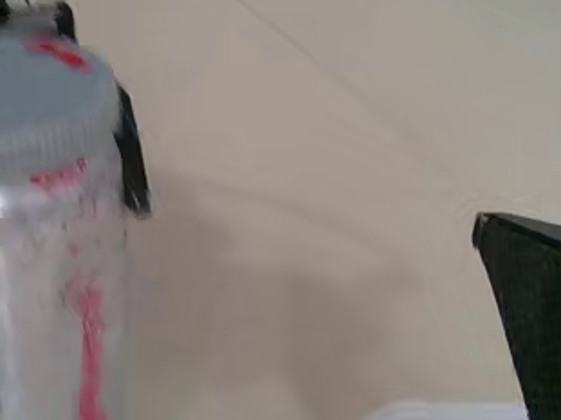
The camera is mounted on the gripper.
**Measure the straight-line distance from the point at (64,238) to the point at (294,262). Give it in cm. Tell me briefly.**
Around 19.1 cm, point to point.

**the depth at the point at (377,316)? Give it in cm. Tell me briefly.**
I'd say 29.7 cm.

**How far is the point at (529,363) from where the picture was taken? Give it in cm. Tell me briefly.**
It's 9.3 cm away.

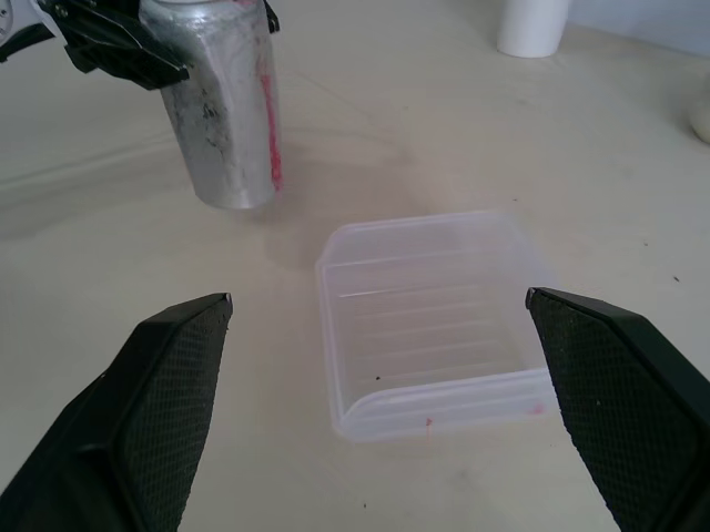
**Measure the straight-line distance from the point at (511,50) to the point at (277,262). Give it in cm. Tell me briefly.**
Around 40.4 cm, point to point.

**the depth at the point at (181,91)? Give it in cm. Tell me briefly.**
I'd say 20.1 cm.

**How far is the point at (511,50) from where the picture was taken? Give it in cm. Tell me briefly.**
It's 49.2 cm away.

